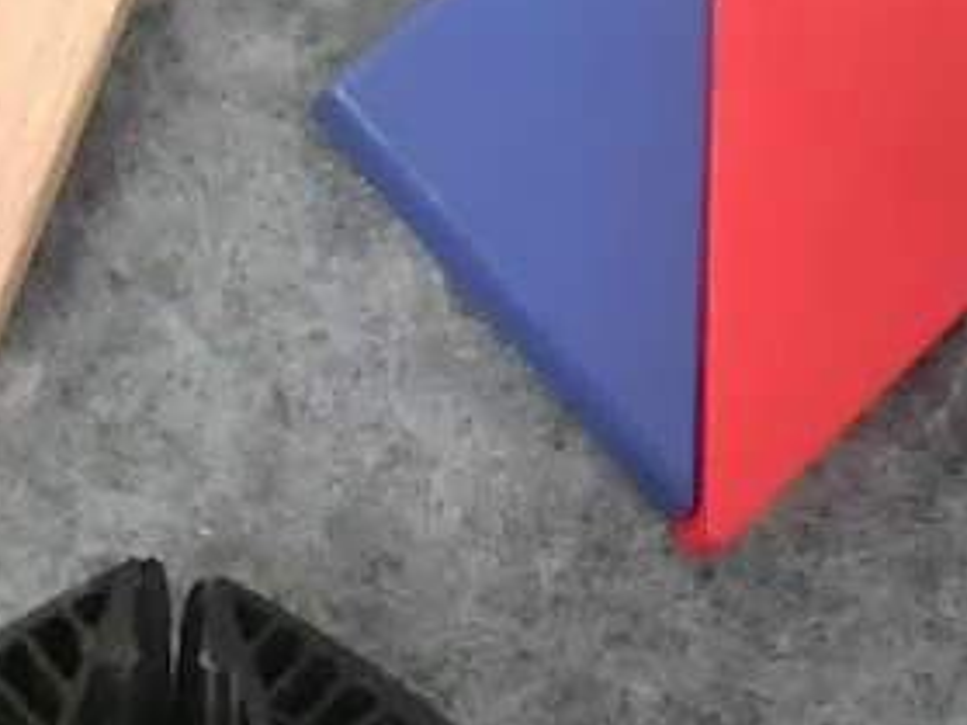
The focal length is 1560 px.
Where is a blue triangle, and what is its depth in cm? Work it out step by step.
Position in the image: (532, 116)
Endpoints: (323, 126), (704, 139)
Apparent size = sqrt((704 - 323)**2 + (139 - 126)**2) = 381 px
Physical size ~ 3.4 cm
Distance = focal length * physical size / apparent size = 1560 * 3.4 / 381 = 13.9 cm
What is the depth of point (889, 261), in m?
0.138
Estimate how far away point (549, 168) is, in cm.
13.5
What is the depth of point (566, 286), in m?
0.134
